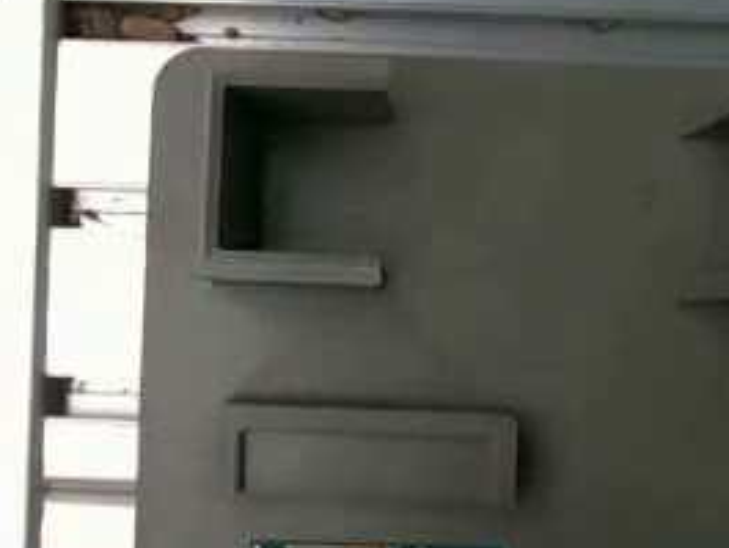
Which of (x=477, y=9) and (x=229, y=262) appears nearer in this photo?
(x=229, y=262)

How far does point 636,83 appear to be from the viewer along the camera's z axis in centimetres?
22.2

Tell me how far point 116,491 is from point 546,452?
90 millimetres

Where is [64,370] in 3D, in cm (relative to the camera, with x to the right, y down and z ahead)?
(-6.3, 2.0, 22.9)

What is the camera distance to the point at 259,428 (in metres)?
0.21

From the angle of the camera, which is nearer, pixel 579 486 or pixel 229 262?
pixel 229 262

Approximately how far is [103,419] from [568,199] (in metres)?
0.11

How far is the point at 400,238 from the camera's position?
222 millimetres

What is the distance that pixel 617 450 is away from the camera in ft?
0.73

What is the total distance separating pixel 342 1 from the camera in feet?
0.76

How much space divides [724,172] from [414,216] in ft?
0.21

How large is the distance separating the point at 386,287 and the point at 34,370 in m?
0.08

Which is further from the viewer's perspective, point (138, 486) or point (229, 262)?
point (138, 486)

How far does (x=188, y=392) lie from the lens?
22.1cm

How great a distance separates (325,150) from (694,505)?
4.09 inches

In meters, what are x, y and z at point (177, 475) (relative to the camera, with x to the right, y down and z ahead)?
(-0.038, 0.041, 0.221)

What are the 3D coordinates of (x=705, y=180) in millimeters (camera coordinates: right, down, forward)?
(69, -19, 222)

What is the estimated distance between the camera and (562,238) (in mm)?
222

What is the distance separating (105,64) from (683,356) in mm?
134

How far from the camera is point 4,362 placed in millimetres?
229

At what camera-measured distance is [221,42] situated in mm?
233
